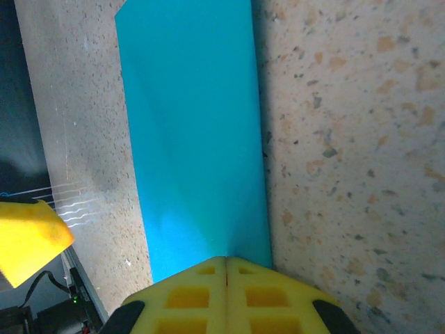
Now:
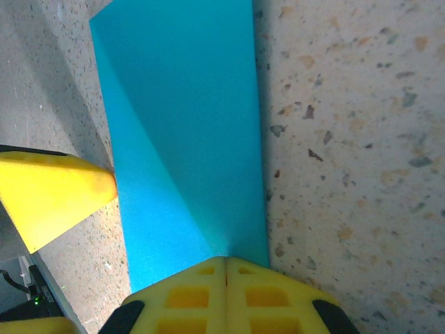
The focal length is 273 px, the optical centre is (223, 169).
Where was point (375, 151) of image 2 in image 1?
[300, 146]
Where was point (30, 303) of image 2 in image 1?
[69, 302]
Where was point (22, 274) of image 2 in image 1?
[65, 277]
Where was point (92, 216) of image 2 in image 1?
[114, 218]
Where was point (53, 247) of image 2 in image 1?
[87, 249]
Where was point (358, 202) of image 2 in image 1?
[293, 189]
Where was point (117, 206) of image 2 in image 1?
[131, 207]
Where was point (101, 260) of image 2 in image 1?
[123, 258]
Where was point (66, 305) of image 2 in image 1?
[99, 304]
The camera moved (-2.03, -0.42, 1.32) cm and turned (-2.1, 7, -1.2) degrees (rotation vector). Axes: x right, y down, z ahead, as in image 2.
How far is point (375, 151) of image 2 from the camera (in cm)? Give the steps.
Match in image 1: (300, 146)
Lens distortion: small
Without the rotation = (300, 146) rotated by (2.1, -7, 1.2) degrees = (266, 138)
Parallax in x = 266 - 375 = -109 px
Pixels from centre = 266 - 223 = 43 px
Depth = (focal length * move right - pixels from centre * move ahead) / parallax = (273 * (-2.03) - 43 * 1.32) / (-109) = (-554.19 - 56.76) / (-109) = -610.95 / (-109) = 5.6 cm
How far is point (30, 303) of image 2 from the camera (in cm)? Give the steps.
Match in image 1: (69, 302)
Lens distortion: small
Without the rotation = (69, 302) rotated by (2.1, -7, 1.2) degrees = (22, 296)
Parallax in x = 22 - 30 = -8 px, too small to triangulate
Depth by eye: about 38.7 cm
